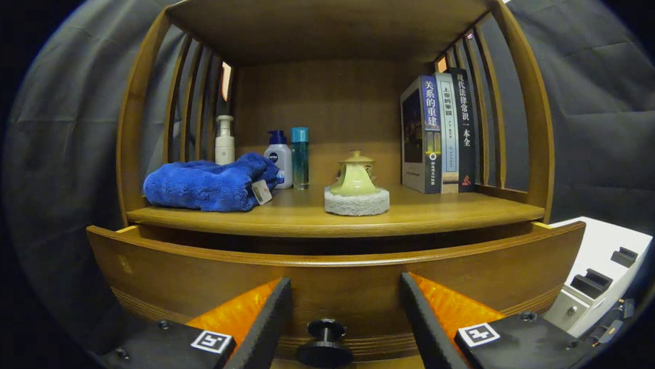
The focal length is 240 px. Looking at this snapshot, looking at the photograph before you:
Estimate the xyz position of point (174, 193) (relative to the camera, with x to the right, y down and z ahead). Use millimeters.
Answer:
(-194, 12, 254)

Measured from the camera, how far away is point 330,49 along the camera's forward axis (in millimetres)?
483

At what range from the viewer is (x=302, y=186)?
19.71 inches

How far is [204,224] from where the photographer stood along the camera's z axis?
0.747 ft

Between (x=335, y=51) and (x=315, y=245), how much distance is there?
51.8 centimetres

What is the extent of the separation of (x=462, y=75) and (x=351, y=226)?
1.293 feet

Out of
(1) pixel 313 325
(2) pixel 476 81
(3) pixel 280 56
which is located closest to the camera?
(1) pixel 313 325

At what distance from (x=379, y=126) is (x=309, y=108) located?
0.181 m

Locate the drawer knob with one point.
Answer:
(323,342)

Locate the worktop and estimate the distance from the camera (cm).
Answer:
(337, 222), 23.0 cm

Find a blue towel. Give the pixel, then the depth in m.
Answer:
(207, 186), 0.258 m

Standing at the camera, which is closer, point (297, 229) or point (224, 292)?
point (224, 292)

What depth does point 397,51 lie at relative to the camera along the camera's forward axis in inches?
18.85

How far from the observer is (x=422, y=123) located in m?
0.389

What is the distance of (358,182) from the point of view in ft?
0.859

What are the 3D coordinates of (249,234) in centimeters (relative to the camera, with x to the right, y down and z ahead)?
(-7.9, 5.7, 22.3)

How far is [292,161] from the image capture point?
0.499m

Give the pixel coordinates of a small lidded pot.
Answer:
(355,180)

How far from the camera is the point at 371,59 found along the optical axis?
53.4 cm

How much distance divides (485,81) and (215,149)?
56.6 centimetres

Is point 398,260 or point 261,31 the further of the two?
point 261,31
